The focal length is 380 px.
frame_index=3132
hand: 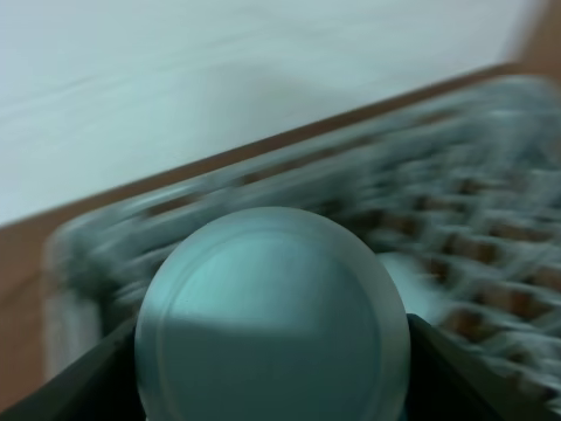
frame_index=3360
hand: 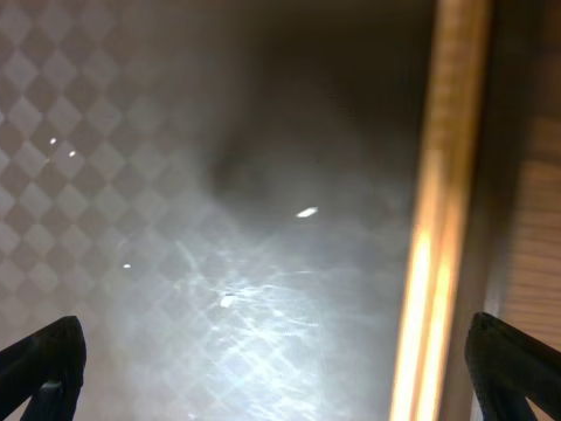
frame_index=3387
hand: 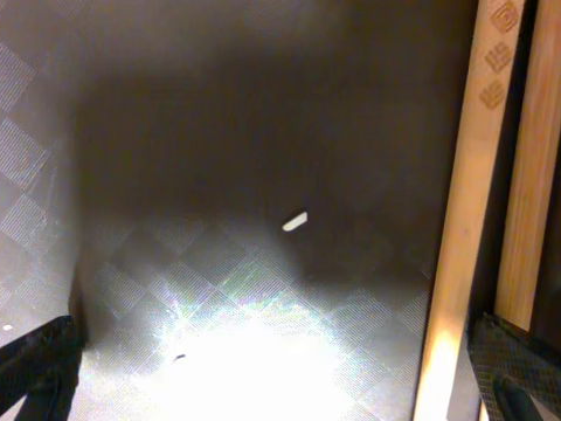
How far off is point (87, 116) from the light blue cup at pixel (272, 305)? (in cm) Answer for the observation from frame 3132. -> It comes to 37.6 centimeters.
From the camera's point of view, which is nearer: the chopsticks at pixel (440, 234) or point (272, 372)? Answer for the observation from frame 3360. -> I'd say the chopsticks at pixel (440, 234).
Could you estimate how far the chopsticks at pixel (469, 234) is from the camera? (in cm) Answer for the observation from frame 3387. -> Around 8.9 centimeters.
